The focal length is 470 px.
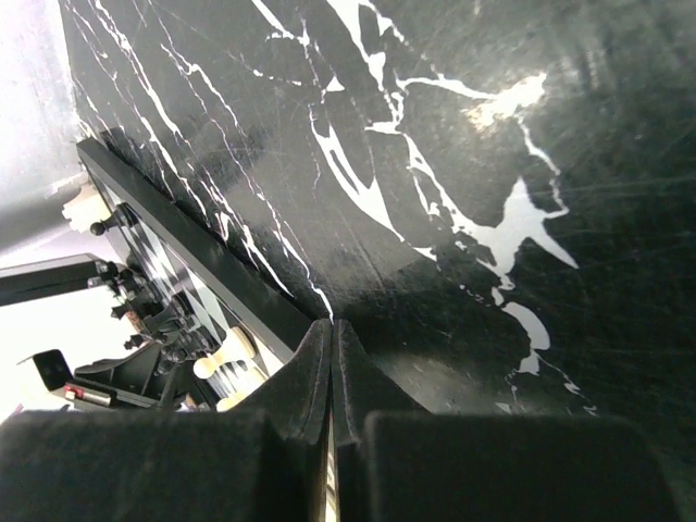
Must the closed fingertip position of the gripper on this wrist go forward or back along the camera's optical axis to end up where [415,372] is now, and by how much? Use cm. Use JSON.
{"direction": "back", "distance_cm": 2.1}

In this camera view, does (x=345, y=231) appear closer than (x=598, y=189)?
No

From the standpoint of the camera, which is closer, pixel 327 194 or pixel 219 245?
pixel 327 194

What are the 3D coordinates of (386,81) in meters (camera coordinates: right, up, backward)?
(0.006, 0.030, -0.078)

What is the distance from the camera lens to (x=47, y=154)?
40.5 centimetres

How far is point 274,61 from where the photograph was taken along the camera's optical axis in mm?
101

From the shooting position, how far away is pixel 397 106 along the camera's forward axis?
7.9cm

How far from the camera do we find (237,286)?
0.193 m

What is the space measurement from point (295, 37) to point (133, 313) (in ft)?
1.770

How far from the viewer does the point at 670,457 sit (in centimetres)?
7.3

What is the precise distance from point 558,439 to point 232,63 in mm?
113

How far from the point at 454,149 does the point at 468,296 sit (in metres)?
0.031

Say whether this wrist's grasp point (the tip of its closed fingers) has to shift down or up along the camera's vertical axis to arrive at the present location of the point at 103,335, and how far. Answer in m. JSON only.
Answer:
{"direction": "down", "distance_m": 0.112}

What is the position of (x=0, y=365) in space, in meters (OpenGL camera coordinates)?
(-0.574, -0.173, -0.754)

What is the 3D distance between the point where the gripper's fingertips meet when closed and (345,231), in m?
0.043

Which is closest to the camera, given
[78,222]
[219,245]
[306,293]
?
[306,293]

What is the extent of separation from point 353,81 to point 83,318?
87.7cm

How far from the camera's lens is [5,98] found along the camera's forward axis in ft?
0.931

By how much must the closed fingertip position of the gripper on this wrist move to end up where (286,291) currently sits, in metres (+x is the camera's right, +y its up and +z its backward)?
(-0.019, 0.010, -0.030)

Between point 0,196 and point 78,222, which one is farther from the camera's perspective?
point 78,222

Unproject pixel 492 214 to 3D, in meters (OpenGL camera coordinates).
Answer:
(0.023, 0.007, -0.076)

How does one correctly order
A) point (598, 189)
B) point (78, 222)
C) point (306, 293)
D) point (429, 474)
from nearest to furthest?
1. point (429, 474)
2. point (598, 189)
3. point (306, 293)
4. point (78, 222)

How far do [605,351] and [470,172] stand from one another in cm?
3.4

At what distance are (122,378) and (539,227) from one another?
480 millimetres

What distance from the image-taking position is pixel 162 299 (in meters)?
0.523

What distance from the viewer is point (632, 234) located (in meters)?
0.059

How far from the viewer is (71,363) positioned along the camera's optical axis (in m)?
0.799
